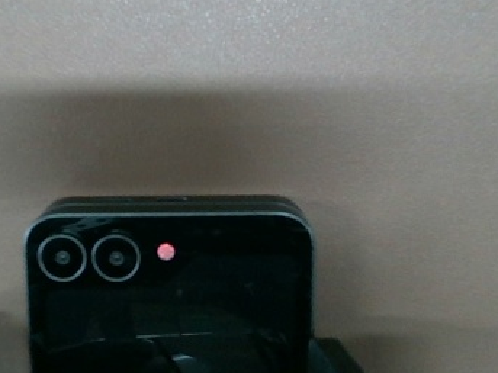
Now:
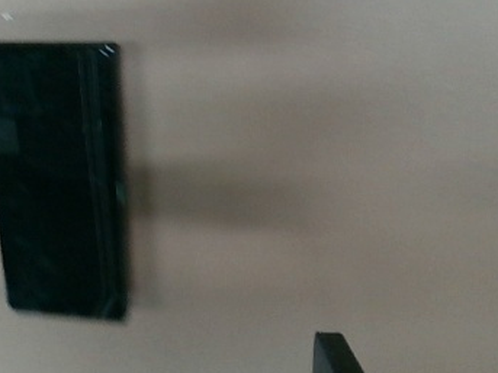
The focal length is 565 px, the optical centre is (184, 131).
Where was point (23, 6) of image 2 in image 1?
out of view
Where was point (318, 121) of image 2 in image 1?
[3, 144]
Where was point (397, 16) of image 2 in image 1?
out of view
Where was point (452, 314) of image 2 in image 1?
out of view
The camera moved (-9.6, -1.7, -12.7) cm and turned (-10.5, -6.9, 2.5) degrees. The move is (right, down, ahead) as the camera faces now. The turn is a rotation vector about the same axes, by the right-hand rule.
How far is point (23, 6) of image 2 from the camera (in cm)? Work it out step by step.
Same point in image 1: out of view, so can't triangulate
Estimated depth: about 27.8 cm
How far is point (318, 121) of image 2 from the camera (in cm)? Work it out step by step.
Same point in image 1: (3, 144)
Lens distortion: small
Without the rotation = (3, 144) rotated by (10.5, 6.9, -2.5) degrees = (73, 47)
Parallax in x = 73 - 318 = -245 px
Pixels from centre = 73 - 184 = -111 px
Depth = (focal length * move right - pixels from centre * move ahead) / parallax = (565 * (-9.6) - (-111) * (-12.7)) / (-245) = (-5424 - 1409.7) / (-245) = -6833.7 / (-245) = 27.9 cm
